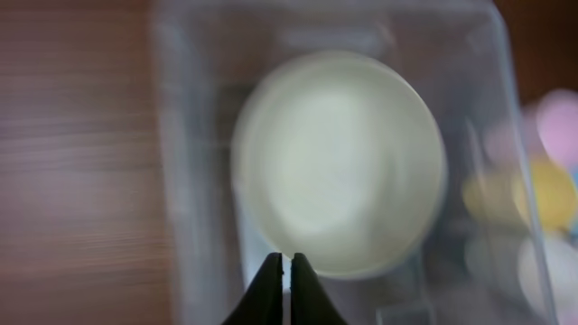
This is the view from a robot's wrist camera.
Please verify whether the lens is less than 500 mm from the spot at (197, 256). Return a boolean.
true
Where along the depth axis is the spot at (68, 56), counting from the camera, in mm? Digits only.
316
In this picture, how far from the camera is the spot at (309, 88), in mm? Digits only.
278
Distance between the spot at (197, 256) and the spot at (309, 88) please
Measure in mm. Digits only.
210
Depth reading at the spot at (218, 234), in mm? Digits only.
318
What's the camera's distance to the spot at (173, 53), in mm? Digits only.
334
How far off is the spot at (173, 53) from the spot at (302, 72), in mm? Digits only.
168
